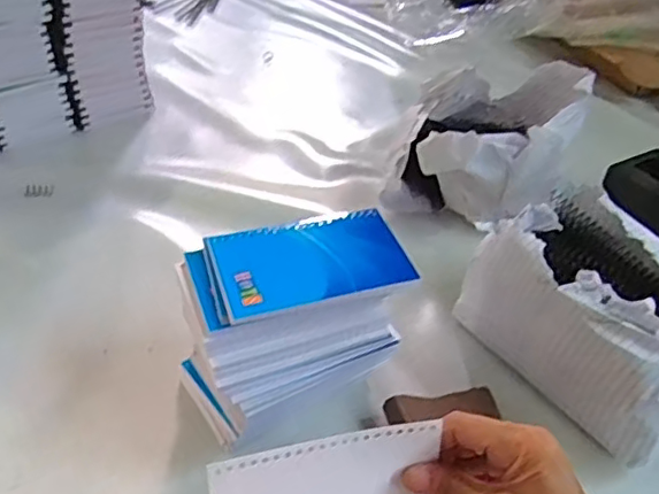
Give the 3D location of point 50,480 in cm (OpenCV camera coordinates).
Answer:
(-20.1, 16.8, 45.8)

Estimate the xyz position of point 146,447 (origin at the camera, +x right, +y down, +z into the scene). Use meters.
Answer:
(-0.138, 0.151, 0.484)

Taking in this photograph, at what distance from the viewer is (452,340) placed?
22.76 inches

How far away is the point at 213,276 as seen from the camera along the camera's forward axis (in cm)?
44.6

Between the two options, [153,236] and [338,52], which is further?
[338,52]

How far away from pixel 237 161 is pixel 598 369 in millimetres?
471

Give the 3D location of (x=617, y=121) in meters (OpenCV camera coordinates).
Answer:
(0.373, -0.163, 0.873)

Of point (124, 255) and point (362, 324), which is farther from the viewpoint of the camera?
point (124, 255)

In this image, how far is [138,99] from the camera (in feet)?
2.72

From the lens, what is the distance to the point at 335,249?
1.513ft

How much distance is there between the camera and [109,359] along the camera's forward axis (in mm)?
545

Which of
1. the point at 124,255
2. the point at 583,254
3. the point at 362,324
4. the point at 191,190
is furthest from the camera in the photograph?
the point at 191,190

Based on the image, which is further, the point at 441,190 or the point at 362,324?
the point at 441,190

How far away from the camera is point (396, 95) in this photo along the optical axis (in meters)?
0.95

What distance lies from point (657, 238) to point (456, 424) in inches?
10.87

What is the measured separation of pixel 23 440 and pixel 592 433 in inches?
16.94

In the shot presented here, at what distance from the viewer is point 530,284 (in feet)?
1.62

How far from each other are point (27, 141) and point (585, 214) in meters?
0.63

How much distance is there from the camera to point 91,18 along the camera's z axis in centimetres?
73.6

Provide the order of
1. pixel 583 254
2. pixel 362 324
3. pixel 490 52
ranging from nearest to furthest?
pixel 362 324
pixel 583 254
pixel 490 52

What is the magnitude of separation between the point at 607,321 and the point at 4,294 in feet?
1.71

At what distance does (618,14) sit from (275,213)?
591mm

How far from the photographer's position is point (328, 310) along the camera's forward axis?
0.44 metres
